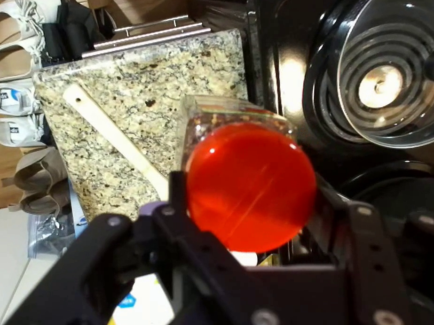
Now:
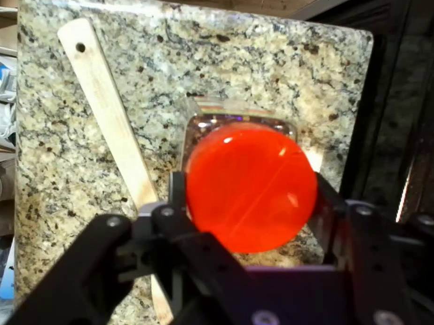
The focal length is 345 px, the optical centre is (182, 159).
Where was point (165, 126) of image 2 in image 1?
[140, 123]
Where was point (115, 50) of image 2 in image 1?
[97, 93]
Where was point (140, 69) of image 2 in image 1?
[114, 98]
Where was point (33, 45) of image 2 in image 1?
[51, 105]
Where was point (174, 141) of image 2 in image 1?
[149, 130]
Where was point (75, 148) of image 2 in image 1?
[95, 151]
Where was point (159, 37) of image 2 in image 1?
[118, 77]
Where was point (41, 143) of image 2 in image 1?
[76, 154]
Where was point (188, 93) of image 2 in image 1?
[146, 102]
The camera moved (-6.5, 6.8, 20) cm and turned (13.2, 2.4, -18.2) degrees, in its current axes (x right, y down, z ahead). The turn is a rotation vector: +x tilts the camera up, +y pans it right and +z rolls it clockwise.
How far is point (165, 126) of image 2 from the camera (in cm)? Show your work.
In image 1: (140, 123)
Lens distortion: small
Corrected for the turn = (140, 123) rotated by (-13.2, -2.4, 18.2) degrees = (126, 188)
Parallax in y = 188 - 126 = 62 px
Pixels from centre = 188 - 159 = 29 px
Depth = (focal length × move down - pixels from centre × move ahead) / parallax = (345 × 6.8 - 29 × 20) / 62 = (2346 - 580) / 62 = 1766 / 62 = 28.5 cm
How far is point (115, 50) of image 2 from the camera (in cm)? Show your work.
In image 1: (97, 93)
Lens distortion: small
Corrected for the turn = (97, 93) rotated by (-13.2, -2.4, 18.2) degrees = (96, 147)
Parallax in y = 147 - 50 = 97 px
Pixels from centre = 147 - 159 = -12 px
Depth = (focal length × move down - pixels from centre × move ahead) / parallax = (345 × 6.8 - (-12) × 20) / 97 = (2346 - (-240)) / 97 = 2586 / 97 = 26.7 cm
